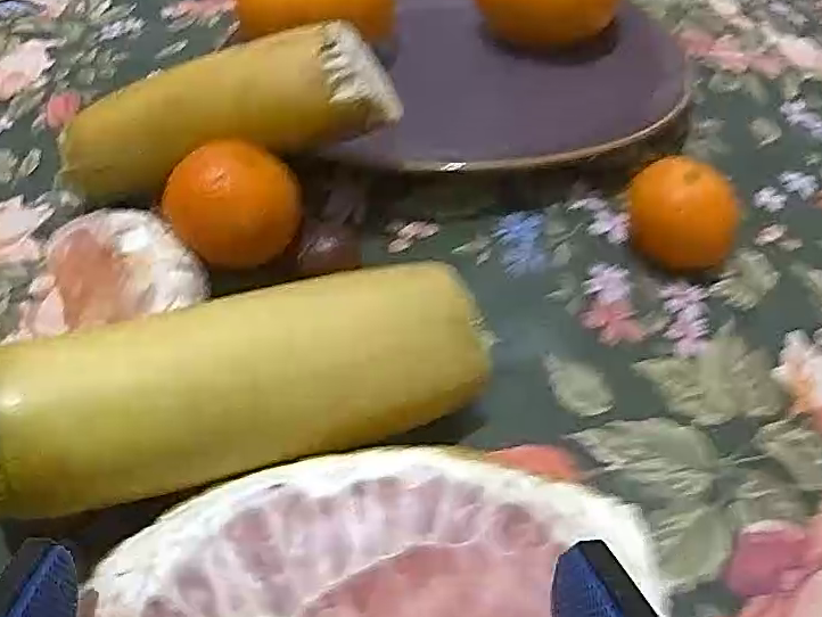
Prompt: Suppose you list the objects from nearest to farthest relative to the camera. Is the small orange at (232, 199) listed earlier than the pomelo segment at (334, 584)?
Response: no

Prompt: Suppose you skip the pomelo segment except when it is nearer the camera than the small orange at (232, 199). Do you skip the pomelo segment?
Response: no

